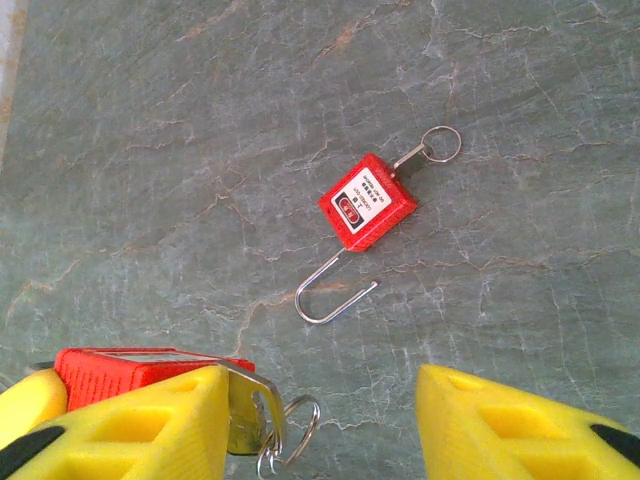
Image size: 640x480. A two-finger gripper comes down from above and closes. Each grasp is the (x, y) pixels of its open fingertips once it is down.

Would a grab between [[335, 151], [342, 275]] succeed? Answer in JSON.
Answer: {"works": false, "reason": "slips"}

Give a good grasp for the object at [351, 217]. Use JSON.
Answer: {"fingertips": [[357, 157], [415, 233]]}

